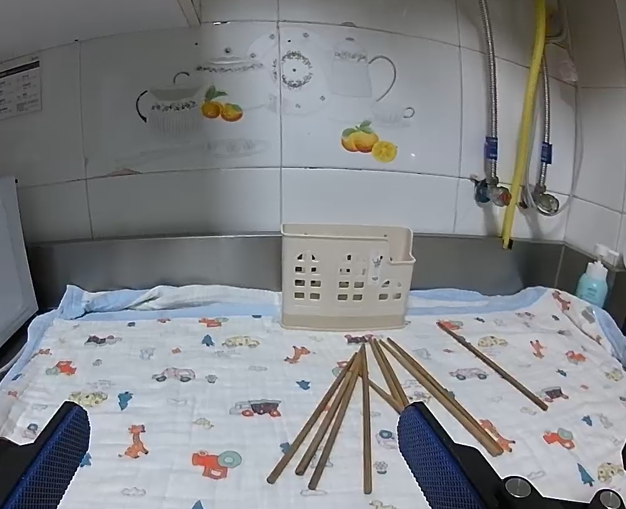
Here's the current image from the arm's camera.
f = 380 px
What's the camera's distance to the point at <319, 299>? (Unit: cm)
About 54.5 centimetres

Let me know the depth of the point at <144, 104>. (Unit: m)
About 0.546 metres

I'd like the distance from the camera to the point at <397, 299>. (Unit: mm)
About 562 millimetres

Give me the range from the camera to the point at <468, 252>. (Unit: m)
About 0.699 metres

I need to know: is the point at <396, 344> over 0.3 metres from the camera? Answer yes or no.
Yes

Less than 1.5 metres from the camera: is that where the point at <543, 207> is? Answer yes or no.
Yes

